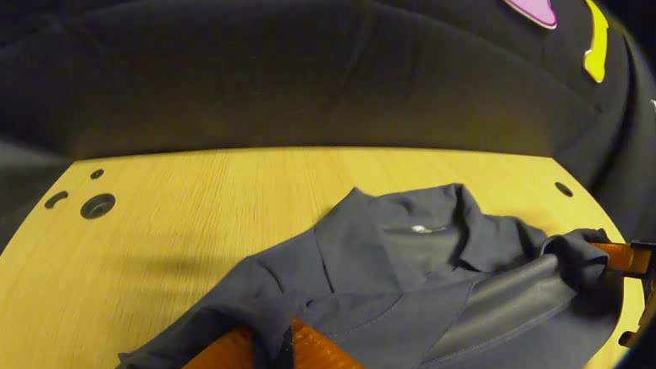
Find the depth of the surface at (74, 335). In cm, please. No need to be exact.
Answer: Its depth is about 12 cm.
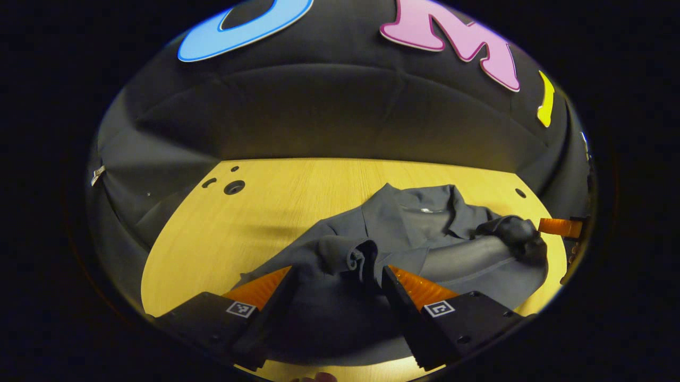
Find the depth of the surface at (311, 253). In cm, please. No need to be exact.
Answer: Its depth is about 19 cm.
